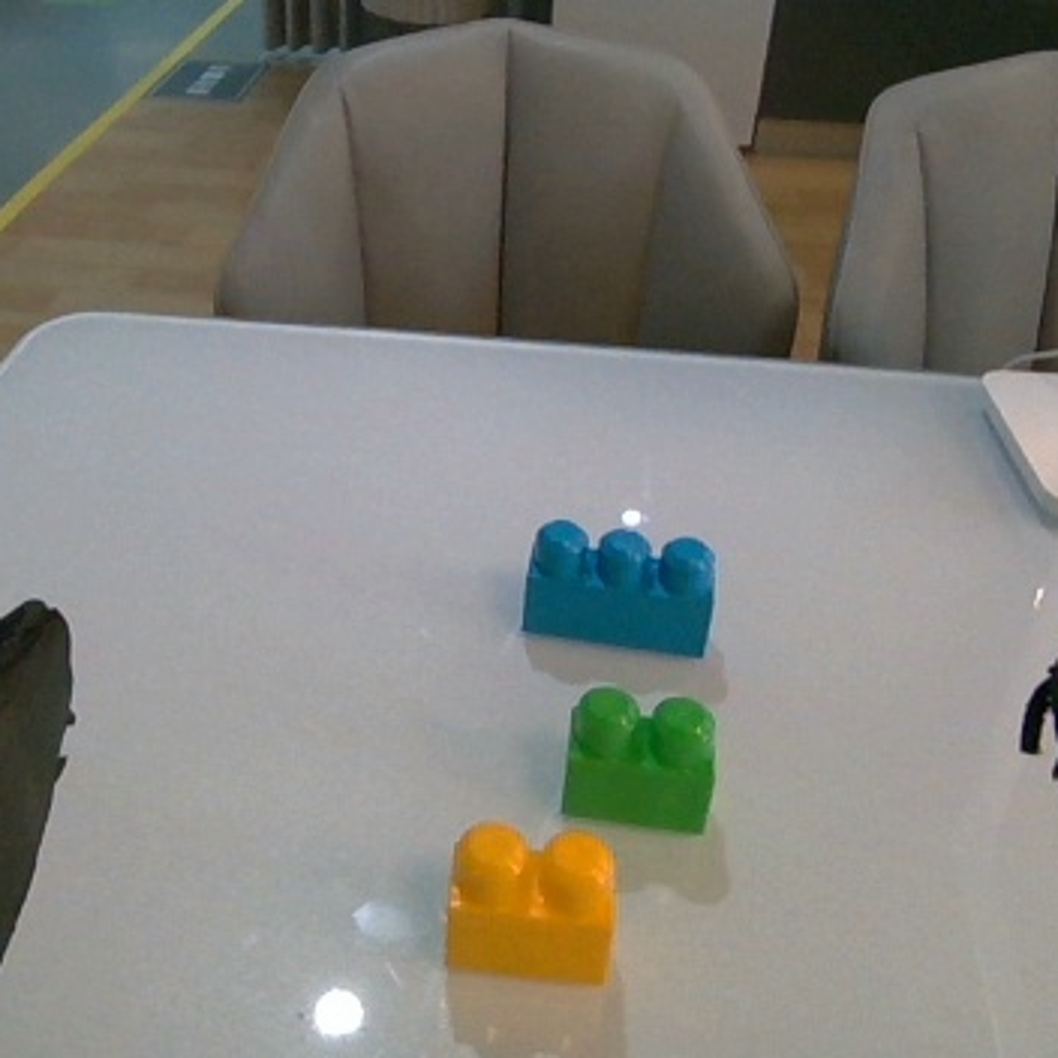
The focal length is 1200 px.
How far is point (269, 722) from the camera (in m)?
0.573
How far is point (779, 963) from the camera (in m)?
0.469
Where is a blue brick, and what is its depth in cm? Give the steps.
Pixel: (623, 596)
Endpoints: (527, 574), (712, 600)
Span in pixels = sqrt((712 - 527)^2 + (600 - 574)^2) = 187 px
Physical span ≈ 9.2 cm
Distance = focal length * physical span / span in pixels = 1200 * 9.2 / 187 = 59.0 cm
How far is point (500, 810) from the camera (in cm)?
52.9
